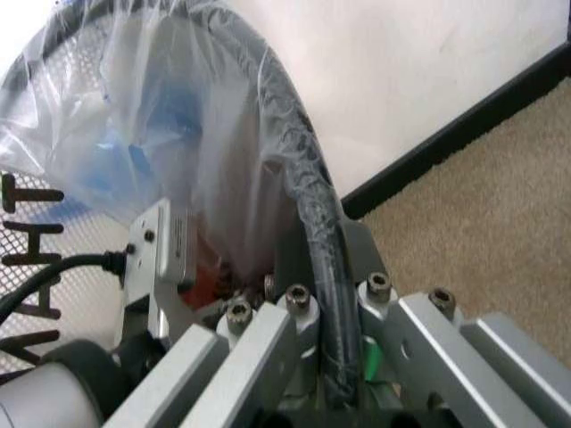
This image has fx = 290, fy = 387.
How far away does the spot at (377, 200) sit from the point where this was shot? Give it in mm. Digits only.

530

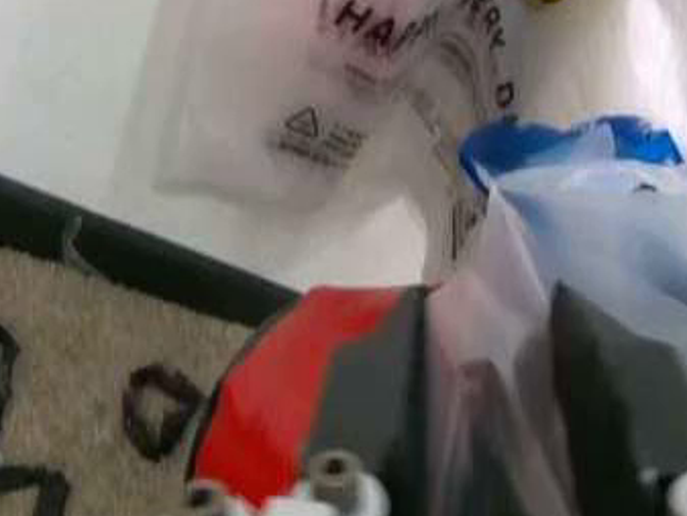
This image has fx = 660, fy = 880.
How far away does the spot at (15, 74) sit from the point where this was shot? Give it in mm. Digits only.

418

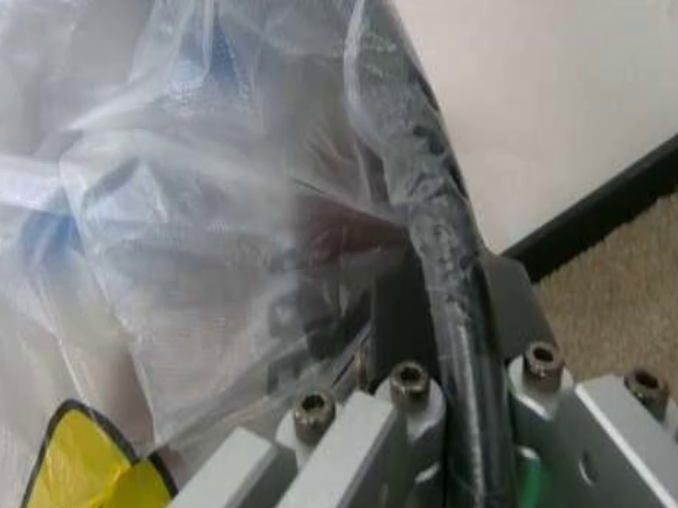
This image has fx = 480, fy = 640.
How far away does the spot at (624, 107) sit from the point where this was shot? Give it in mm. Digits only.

423

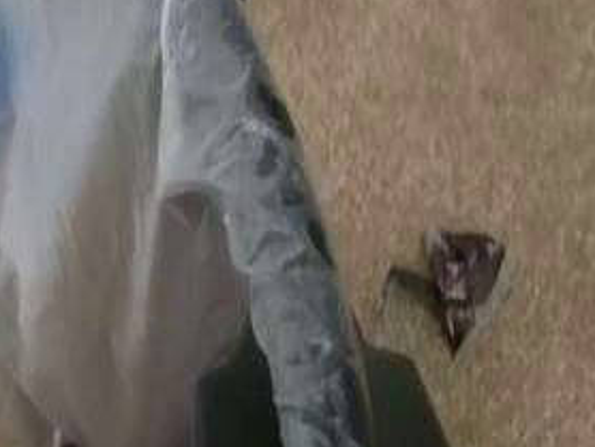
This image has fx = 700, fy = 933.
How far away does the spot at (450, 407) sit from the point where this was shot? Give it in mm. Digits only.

348

